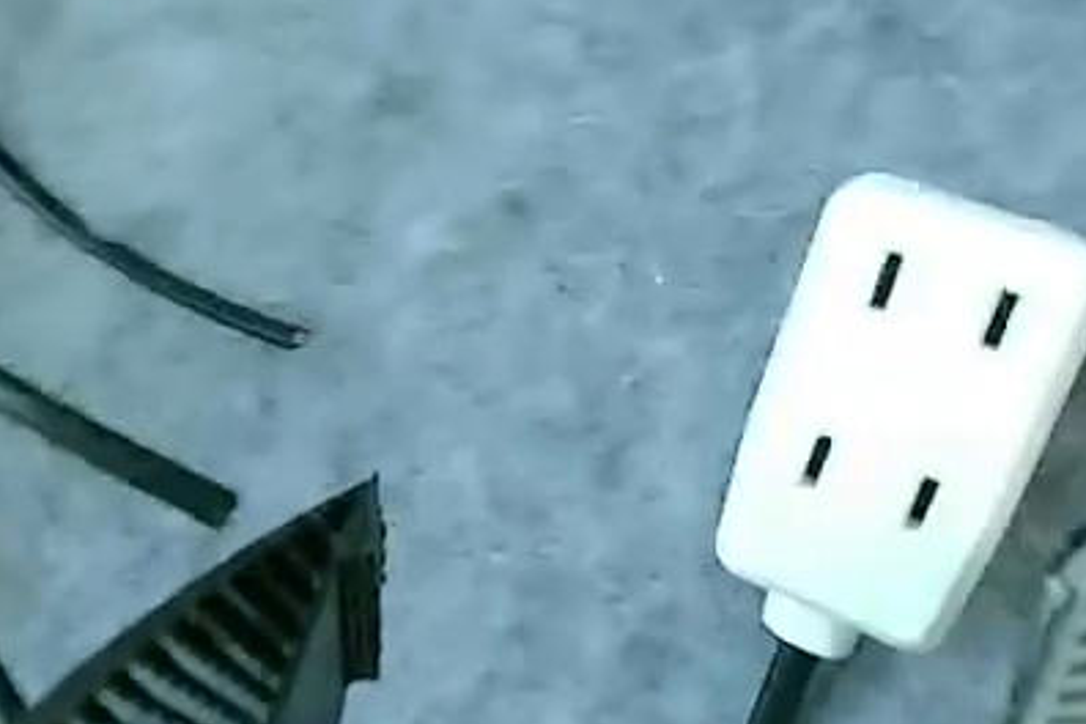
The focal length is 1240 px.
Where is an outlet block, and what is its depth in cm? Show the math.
Pixel: (909, 412)
Endpoints: (825, 622), (985, 207)
Apparent size = sqrt((985 - 825)^2 + (622 - 207)^2) = 445 px
Physical size ≈ 5.1 cm
Distance from the camera = focal length * physical size / apparent size = 1240 * 5.1 / 445 = 14.2 cm
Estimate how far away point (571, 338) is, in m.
0.172
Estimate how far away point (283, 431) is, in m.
0.195
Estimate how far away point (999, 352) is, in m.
0.132
